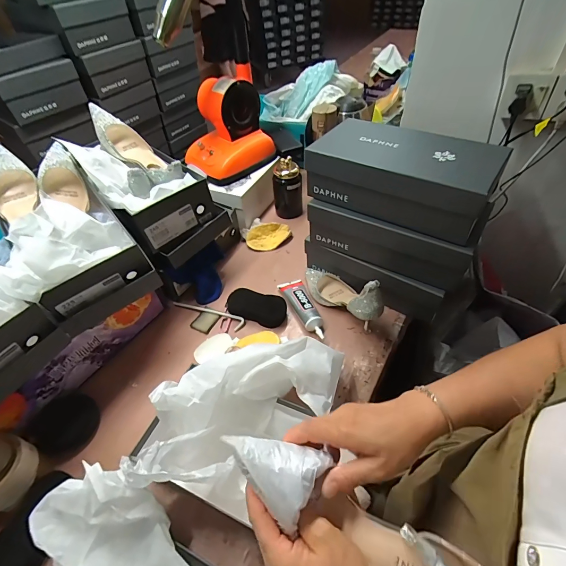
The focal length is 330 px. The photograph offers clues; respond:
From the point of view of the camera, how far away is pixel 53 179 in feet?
1.95

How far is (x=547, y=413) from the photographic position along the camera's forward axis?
10.08 inches

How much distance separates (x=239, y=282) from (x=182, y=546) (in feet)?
1.58

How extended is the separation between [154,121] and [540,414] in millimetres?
1126

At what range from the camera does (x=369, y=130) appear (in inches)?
23.26

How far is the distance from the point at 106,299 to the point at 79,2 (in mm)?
708

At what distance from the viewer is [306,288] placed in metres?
0.73

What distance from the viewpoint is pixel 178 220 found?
63.6cm

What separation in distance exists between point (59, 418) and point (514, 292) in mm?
1167

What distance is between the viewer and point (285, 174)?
2.715 ft

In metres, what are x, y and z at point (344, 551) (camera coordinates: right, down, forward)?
(0.050, 0.220, 0.269)

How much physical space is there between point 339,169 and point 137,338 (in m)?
0.52

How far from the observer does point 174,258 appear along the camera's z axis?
2.133 feet

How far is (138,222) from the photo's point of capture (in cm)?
59.2

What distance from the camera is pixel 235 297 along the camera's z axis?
0.70m

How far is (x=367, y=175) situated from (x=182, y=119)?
32.01 inches

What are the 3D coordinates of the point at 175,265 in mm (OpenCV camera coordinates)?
(-214, -35, 656)

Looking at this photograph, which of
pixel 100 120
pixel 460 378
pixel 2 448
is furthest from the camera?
pixel 100 120

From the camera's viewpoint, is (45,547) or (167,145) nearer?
(45,547)

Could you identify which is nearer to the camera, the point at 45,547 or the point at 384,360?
the point at 45,547

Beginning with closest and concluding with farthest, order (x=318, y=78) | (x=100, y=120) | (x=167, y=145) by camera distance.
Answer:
(x=100, y=120), (x=318, y=78), (x=167, y=145)

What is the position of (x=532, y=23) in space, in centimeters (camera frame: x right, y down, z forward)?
(47.6, -49.4, 62.8)

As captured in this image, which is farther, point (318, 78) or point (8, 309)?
point (318, 78)
